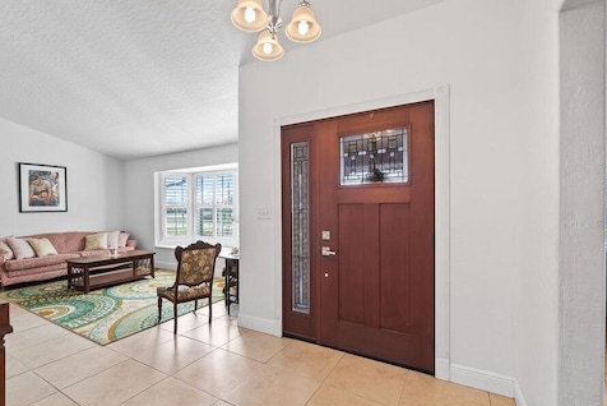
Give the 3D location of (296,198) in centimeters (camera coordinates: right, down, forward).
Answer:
(-9, -3, 302)

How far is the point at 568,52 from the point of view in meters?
1.33

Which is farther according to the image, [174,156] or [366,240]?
[174,156]

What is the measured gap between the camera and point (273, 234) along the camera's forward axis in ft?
10.0

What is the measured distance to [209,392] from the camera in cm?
202

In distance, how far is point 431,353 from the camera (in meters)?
2.35

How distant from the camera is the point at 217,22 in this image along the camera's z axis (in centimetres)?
280

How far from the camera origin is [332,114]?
2.79m

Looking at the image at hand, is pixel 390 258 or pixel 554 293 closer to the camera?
pixel 554 293

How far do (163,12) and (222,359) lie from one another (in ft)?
10.1

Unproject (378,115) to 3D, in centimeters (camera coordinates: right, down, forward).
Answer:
(60, -71, 262)

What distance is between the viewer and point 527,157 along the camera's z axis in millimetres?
1938

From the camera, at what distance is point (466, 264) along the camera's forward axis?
2261 mm

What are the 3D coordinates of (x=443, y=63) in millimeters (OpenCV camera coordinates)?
(1005, -1011, 2385)

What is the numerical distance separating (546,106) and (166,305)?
4.23m

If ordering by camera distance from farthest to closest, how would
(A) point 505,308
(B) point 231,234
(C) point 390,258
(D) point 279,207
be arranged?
(B) point 231,234, (D) point 279,207, (C) point 390,258, (A) point 505,308

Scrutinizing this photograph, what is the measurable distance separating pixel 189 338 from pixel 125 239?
4846 millimetres

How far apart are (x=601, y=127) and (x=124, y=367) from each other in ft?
10.6

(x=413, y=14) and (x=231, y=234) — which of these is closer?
(x=413, y=14)

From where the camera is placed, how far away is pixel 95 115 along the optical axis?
4905mm

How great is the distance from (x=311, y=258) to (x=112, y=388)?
6.12 feet

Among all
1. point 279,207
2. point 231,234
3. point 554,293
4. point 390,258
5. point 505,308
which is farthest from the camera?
point 231,234

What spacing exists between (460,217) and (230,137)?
4244mm
